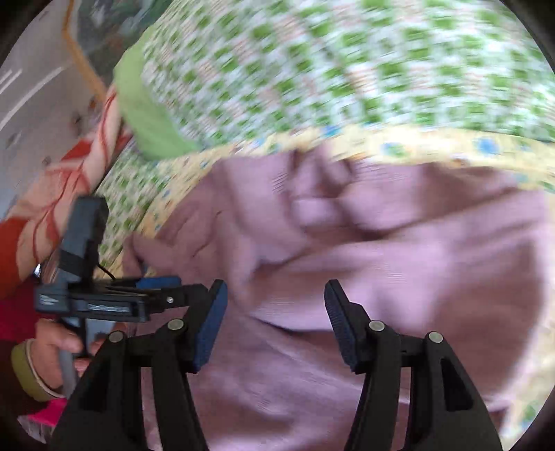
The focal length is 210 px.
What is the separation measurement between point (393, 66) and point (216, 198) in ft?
0.942

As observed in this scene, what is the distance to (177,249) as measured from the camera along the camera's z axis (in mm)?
287

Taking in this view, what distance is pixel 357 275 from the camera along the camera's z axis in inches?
6.19

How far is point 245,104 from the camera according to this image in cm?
31.9

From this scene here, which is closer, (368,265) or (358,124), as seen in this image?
(368,265)

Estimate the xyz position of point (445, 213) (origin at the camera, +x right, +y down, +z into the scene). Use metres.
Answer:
(0.158, -0.014, 0.151)

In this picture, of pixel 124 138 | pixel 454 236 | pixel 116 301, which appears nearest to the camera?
pixel 116 301

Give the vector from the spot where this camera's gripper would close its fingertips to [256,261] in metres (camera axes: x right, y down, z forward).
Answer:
(-0.020, -0.004, 0.084)

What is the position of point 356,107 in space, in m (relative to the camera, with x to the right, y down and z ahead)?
(0.111, -0.168, 0.245)

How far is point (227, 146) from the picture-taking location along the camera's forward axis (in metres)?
0.397

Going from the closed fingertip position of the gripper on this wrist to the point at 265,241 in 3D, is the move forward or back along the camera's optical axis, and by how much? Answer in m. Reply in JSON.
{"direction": "forward", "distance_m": 0.086}

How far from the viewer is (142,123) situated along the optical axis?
44.2cm

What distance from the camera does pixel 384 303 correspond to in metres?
0.145

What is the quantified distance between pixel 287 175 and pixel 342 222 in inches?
3.55

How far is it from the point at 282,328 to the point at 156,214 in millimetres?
390

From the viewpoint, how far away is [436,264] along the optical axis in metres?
0.139

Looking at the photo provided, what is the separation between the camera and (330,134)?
0.862 ft

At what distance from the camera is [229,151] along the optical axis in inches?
15.06

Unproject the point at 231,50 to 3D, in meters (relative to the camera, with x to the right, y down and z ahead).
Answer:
(-0.065, -0.264, 0.230)

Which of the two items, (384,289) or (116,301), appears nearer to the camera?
(116,301)

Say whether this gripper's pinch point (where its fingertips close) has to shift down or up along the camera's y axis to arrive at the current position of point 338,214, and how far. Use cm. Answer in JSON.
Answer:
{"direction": "up", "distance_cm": 5.0}

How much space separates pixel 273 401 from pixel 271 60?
38.8 cm

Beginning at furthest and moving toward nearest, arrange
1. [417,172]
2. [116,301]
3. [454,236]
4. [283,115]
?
[283,115], [417,172], [454,236], [116,301]

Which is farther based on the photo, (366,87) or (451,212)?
(366,87)

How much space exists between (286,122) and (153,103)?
32.5 cm

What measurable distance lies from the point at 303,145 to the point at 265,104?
0.351 ft

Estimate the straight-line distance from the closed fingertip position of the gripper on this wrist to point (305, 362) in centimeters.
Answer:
7.5
